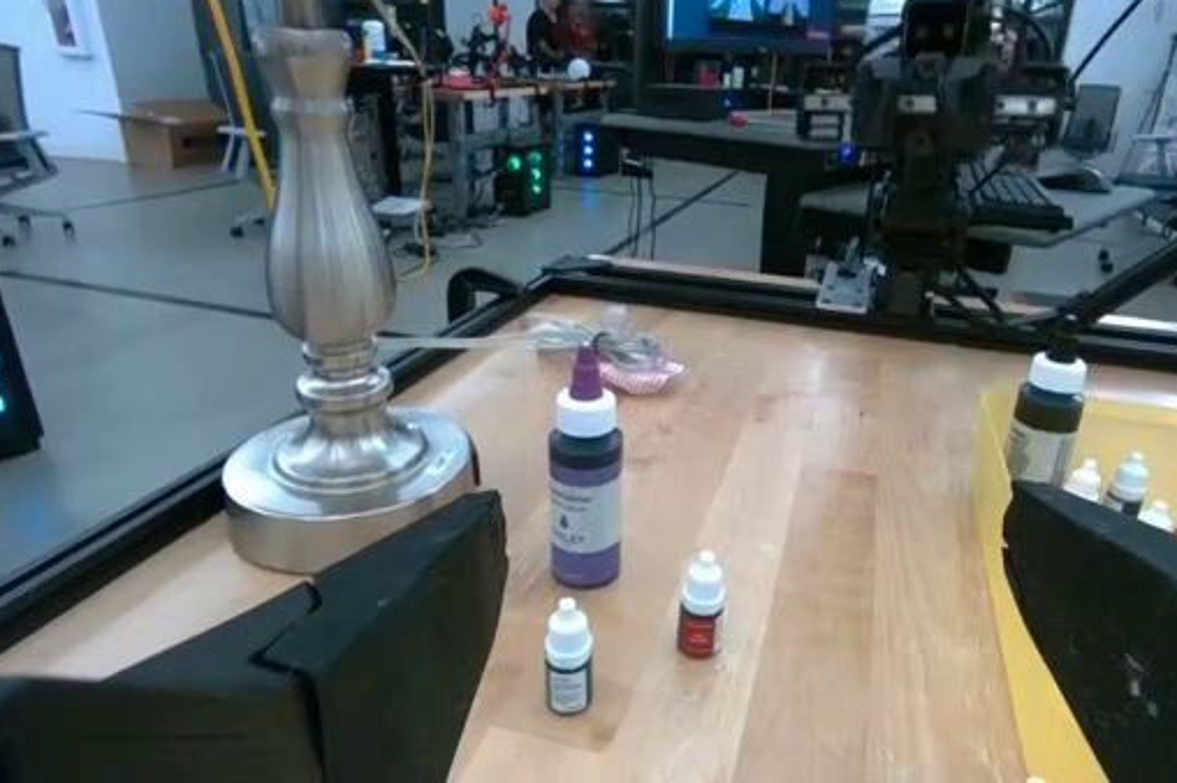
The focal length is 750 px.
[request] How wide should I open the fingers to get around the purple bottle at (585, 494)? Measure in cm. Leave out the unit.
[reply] 3.2
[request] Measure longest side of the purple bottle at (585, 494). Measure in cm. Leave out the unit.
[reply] 11.6
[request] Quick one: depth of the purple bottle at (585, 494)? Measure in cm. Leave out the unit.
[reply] 33.9
